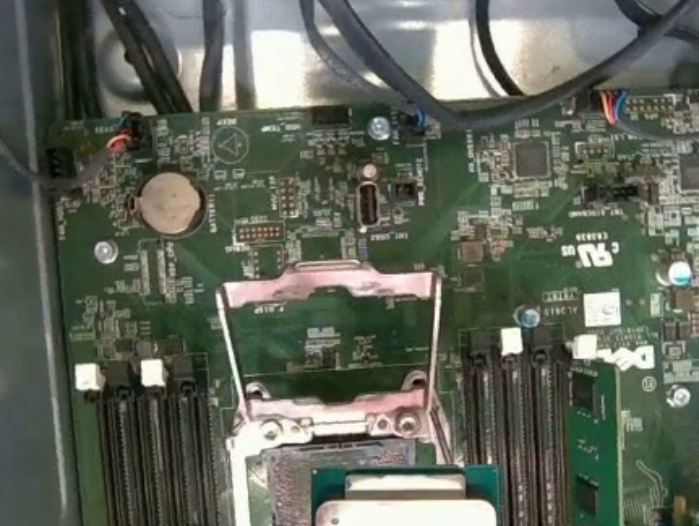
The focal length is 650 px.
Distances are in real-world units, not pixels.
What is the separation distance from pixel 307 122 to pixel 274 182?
0.023 metres

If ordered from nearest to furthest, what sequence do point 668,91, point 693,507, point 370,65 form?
point 370,65, point 693,507, point 668,91

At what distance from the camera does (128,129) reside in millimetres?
203

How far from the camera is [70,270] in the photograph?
0.721 feet

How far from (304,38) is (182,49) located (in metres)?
0.044

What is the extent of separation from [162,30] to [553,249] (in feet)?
0.523

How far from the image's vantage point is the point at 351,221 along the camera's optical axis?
22.2 cm

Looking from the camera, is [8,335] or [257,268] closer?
[8,335]

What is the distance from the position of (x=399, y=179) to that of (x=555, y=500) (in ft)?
0.404

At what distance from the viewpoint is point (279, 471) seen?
0.215 metres

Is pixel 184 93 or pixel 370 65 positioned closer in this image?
pixel 370 65

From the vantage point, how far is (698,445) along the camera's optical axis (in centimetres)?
22.0

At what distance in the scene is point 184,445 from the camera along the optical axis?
21.7 centimetres

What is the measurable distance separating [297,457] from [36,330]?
0.093 m

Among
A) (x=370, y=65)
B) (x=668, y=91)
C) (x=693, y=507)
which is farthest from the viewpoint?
(x=668, y=91)

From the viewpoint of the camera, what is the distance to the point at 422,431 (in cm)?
21.4

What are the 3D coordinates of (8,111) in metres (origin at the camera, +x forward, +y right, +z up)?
(0.202, -0.103, 0.046)

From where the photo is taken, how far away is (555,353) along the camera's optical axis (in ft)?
0.700

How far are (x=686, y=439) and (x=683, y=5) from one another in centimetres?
14.6

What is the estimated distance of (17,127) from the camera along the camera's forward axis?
207mm

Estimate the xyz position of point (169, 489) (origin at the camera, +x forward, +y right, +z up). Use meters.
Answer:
(0.215, -0.061, -0.077)

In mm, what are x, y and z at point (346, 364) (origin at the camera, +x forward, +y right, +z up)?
(220, -1, -35)
